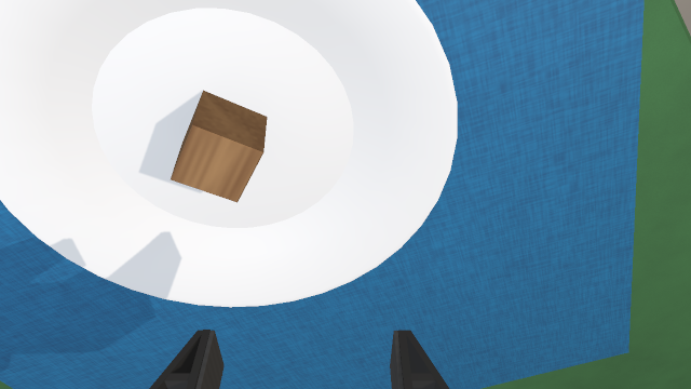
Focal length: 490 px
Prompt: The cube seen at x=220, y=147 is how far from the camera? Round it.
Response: 20 cm

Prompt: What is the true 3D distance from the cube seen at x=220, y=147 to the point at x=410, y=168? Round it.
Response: 9 cm

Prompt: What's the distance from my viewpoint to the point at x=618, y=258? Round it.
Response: 32 cm

